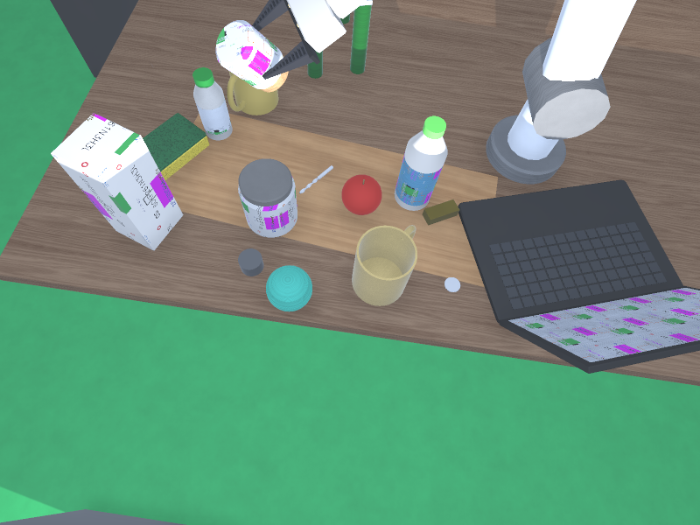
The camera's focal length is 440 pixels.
What's the length of the vector from the jar at (268, 197) to the block at (440, 212), in cm?

28.4

i need the depth for the block at (440, 212)
(Unit: cm)

72.5

Could you tell me how far apart the laptop at (582, 276) and the ball at (289, 288) really are, in cm?

45.9

In terms of depth, which comes first from the camera: the ball at (289, 288) or the spot at pixel (26, 295)?

ball at (289, 288)

Please tell me the depth of the jar at (268, 197) as seen from the camera. (Unit: cm)

61.7

The spot at pixel (456, 171) is less than 40 cm from camera, true?

nope

Can you tell how far the laptop at (582, 276) is from the camera, in cm?

69.7

How far is the spot at pixel (294, 365) from where the picture was taken, in cm?

122.3

